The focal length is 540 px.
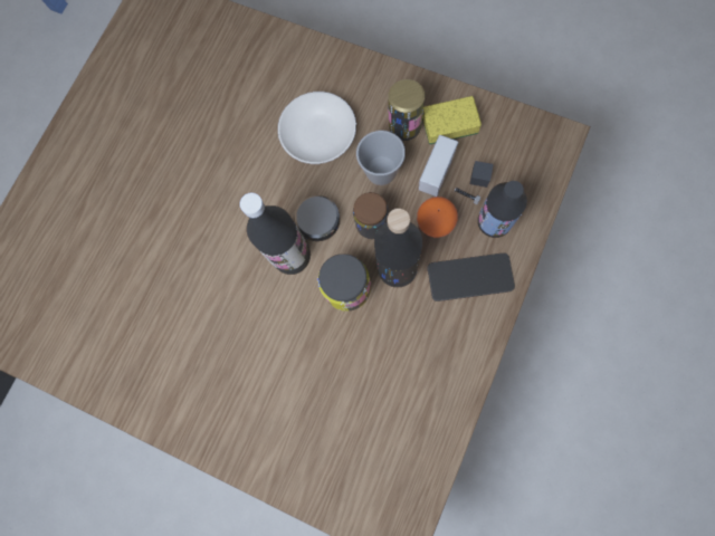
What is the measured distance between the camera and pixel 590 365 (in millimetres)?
1541

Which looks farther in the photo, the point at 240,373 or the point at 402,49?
the point at 402,49

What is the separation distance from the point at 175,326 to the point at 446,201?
1.844ft

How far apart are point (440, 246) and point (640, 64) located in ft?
3.98

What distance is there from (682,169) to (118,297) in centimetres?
162.6

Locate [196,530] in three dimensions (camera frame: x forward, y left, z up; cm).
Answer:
(151.5, 45.7, -74.4)

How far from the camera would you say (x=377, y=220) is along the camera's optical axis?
3.088 ft

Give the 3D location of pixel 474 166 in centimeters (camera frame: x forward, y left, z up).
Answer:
(101.7, -22.2, 19.2)

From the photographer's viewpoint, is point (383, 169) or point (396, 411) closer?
point (396, 411)

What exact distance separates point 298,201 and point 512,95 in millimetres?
1016

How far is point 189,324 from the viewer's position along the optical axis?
1.02m

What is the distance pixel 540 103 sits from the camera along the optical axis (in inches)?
68.13

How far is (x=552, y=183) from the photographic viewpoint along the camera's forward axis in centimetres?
103.6

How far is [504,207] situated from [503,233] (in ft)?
0.39

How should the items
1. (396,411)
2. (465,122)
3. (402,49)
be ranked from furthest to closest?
1. (402,49)
2. (465,122)
3. (396,411)

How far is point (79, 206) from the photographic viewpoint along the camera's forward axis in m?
1.09

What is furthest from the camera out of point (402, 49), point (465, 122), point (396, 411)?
point (402, 49)

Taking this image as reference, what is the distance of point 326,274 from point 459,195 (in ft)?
1.05

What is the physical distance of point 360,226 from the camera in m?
0.97

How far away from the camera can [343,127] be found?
3.544 ft

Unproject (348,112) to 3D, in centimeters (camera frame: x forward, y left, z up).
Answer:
(106.5, 1.9, 31.0)

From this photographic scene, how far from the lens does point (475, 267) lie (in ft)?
3.29
